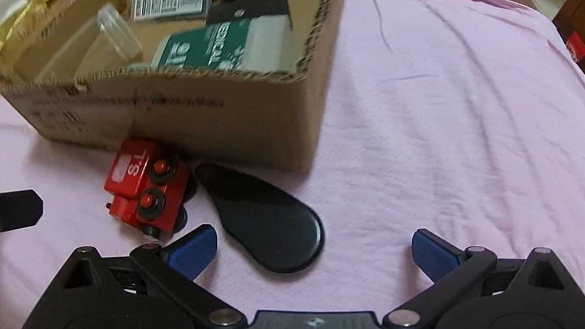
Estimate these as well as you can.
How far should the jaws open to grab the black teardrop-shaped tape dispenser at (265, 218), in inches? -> I'd say 1.4 in.
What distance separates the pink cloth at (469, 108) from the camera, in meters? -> I'd estimate 0.195 m.
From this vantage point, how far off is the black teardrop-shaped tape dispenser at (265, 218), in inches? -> The black teardrop-shaped tape dispenser at (265, 218) sits about 6.2 in away.
